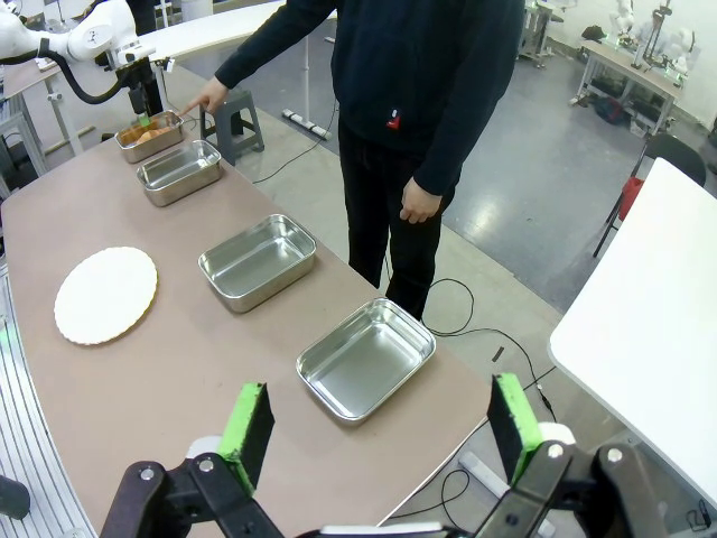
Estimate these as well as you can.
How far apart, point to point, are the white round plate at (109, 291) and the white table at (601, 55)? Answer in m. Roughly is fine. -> 4.02 m.
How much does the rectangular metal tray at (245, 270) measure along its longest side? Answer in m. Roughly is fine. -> 0.19 m.
